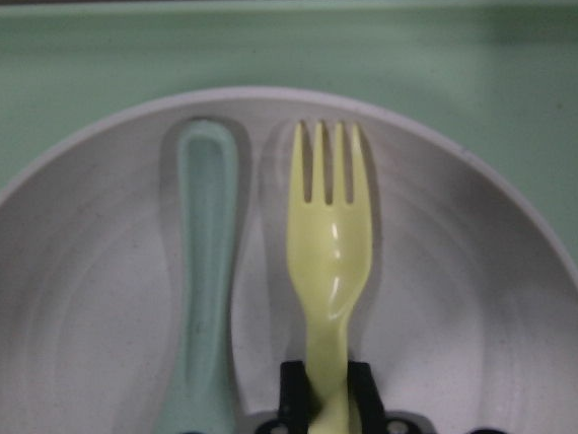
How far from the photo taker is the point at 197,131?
0.416 feet

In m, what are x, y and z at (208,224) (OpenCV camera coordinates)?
(-0.024, 0.002, 0.140)

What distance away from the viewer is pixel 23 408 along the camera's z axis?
15.5 centimetres

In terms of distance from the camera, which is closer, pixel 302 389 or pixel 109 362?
pixel 302 389

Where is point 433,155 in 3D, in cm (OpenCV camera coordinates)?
(4.2, -1.8, 13.9)

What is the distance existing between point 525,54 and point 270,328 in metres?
0.117

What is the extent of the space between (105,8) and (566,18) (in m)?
0.136

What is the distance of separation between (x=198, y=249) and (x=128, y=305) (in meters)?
0.034

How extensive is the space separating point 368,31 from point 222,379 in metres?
0.118

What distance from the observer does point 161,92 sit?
0.144m

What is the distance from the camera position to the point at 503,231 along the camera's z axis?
0.144 meters

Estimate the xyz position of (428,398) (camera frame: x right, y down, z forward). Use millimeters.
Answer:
(48, 63, 162)

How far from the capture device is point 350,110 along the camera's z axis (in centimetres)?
13.4

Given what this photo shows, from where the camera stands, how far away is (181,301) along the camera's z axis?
0.503 feet

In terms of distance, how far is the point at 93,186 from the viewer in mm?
138

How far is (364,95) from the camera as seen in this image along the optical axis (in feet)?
0.474

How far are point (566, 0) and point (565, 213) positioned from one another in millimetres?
64

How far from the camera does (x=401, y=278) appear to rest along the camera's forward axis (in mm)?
151

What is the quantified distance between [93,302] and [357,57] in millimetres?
114
